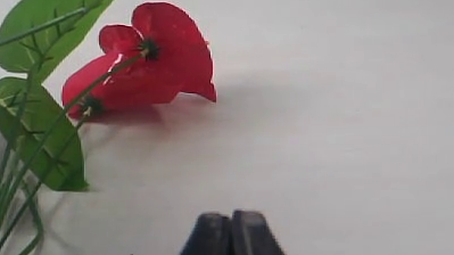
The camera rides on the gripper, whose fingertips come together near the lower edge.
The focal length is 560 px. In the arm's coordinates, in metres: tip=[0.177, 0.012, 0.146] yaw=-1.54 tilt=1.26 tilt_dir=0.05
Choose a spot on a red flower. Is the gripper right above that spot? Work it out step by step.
Red flower: at (150, 63)
Where the gripper would land: below the image
Gap right in the image ≈ -0.064 m
Gap up in the image ≈ 0.269 m
Image right, in the arm's axes = (cos(yaw), sin(yaw)) = (cos(-1.54), sin(-1.54)) = (0.031, -1.000)
Image up, in the arm's axes = (-sin(yaw), cos(yaw)) = (1.000, 0.031)
Move = gap right * image right + gap up * image up = -0.064 * (0.031, -1.000) + 0.269 * (1.000, 0.031) = (0.267, 0.072) m
New position = tip + move = (0.177, 0.012) + (0.267, 0.072) = (0.444, 0.084) m
Length of the move = sqrt(0.267^2 + 0.072^2) = 0.277 m
Lined up (within 0.02 m)? 0.277 >= 0.02, so no
